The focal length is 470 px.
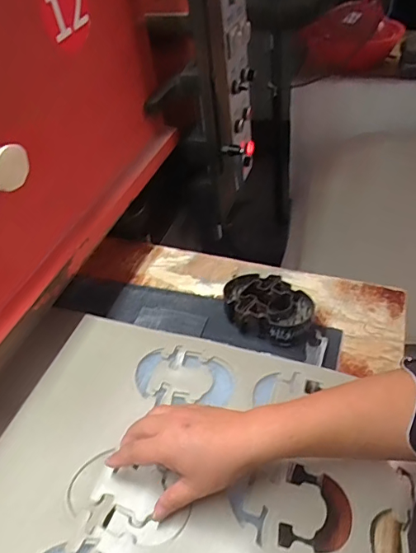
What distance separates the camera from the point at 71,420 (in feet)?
1.80

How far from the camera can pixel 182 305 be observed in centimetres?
71.5

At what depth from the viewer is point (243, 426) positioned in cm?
43.0

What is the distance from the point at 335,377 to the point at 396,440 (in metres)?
0.15

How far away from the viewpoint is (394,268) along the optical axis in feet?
5.87

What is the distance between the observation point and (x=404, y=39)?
2326mm

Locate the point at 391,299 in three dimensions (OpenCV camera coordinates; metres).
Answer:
(0.274, 0.034, 0.700)

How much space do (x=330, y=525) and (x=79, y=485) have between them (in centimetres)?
25.0

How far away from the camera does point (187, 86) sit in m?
0.83

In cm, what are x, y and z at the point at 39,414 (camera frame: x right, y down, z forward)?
(-20.0, 16.3, 56.5)

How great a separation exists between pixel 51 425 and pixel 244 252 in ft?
5.67

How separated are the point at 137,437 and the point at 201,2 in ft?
2.29

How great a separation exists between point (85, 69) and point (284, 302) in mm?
438

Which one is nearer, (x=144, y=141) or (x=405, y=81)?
(x=144, y=141)

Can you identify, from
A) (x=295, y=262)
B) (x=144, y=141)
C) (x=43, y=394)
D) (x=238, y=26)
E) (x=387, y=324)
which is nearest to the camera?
(x=43, y=394)

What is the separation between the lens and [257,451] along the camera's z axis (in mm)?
418

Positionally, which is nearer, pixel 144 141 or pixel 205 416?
pixel 205 416

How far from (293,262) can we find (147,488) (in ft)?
5.10

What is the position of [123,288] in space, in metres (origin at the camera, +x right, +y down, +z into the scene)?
(-0.134, 0.018, 0.741)

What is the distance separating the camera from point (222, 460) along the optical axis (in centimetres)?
42.0

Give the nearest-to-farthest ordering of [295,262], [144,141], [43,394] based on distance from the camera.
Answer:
[43,394]
[144,141]
[295,262]

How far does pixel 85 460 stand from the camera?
512 mm

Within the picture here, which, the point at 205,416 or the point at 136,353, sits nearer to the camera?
the point at 205,416
